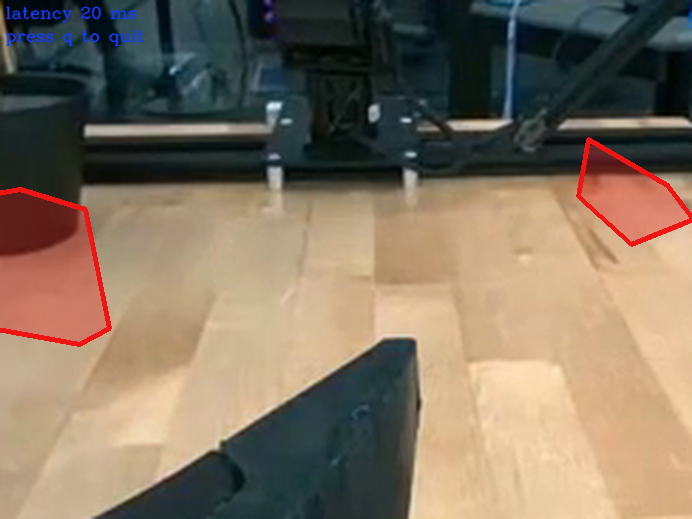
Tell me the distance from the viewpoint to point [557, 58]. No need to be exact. 1151 mm
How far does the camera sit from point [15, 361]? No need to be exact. 513 mm
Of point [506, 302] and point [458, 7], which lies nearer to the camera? point [506, 302]
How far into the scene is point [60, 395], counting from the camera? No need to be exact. 476 mm
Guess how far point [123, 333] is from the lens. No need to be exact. 537 mm
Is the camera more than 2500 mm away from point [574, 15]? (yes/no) no
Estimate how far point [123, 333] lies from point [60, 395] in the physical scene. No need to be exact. 68 mm
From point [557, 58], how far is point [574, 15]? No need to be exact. 81 mm
